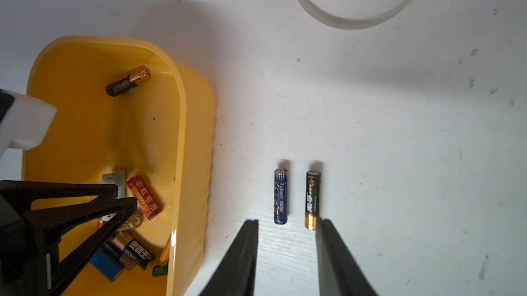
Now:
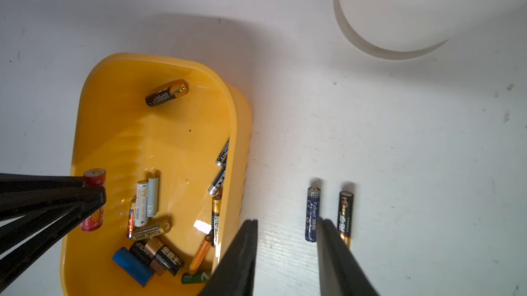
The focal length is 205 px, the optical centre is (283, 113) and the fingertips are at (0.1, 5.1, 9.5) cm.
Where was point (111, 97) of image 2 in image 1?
[66, 86]
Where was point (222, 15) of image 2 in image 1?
out of view
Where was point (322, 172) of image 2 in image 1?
[289, 152]
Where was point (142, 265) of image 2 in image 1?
[111, 259]
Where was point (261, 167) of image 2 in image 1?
[229, 151]
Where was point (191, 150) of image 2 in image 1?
[156, 139]
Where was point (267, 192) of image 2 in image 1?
[236, 177]
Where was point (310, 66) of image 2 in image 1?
[272, 44]
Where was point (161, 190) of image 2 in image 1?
[128, 183]
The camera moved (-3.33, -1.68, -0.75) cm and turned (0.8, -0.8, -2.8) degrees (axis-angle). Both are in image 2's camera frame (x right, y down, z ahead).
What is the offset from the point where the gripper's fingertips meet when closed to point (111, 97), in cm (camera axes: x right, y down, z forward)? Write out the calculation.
Match in image 1: (66, 86)
Lens distortion: small
Corrected for the turn = (66, 86) rotated by (-0.8, 0.8, 2.8) degrees = (74, 79)
Parallax in x = 74 - 111 = -37 px
Pixels from centre = 74 - 283 = -209 px
Depth = (focal length · move right - pixels from centre · move ahead) / parallax = (205 · (-3.33) - (-209) · (-0.75)) / (-37) = (-682.65 - 156.75) / (-37) = -839.4 / (-37) = 22.7 cm
Right of the camera = (x - centre x) · depth / focal length = (111 - 283) · 22.7 / 205 = -19.0 cm
Down from the camera = (y - centre y) · depth / focal length = (97 - 113) · 22.7 / 205 = -1.8 cm
From the fingertips = (right, down, depth) - fingertips = (-19.0, -1.8, 22.7) - (0.1, 5.1, 9.5) = (-19.1, -6.9, 13.2) cm
If I closed now, would that point be between the fingertips? no
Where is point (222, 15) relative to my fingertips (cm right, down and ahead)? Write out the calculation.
Match in image 1: out of view, so can't triangulate
Depth ≈ 23.8 cm
Right of the camera ≈ -7.2 cm
Down from the camera ≈ -10.7 cm
From the fingertips = (right, down, depth) - fingertips = (-7.2, -10.7, 23.8) - (0.1, 5.1, 9.5) = (-7.3, -15.8, 14.3) cm
If I closed now, would that point be between the fingertips? no
